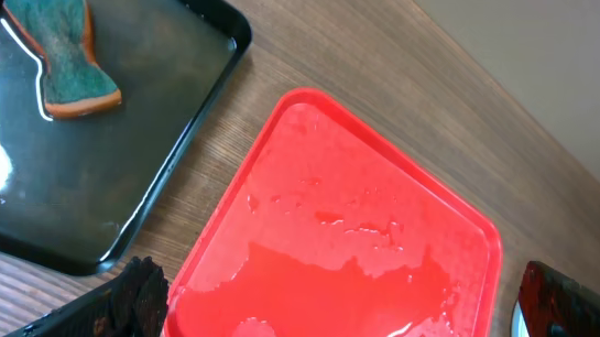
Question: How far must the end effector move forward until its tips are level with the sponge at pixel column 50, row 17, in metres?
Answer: 0.220m

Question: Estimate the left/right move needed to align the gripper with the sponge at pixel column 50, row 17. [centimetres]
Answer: 22.6cm left

